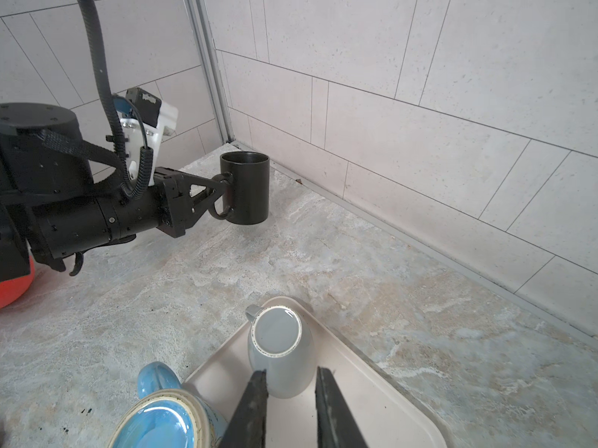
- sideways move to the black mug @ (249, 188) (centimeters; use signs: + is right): -6
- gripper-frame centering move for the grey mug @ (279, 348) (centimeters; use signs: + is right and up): [-1, -11]
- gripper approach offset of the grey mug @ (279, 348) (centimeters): 12
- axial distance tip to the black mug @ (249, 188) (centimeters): 33
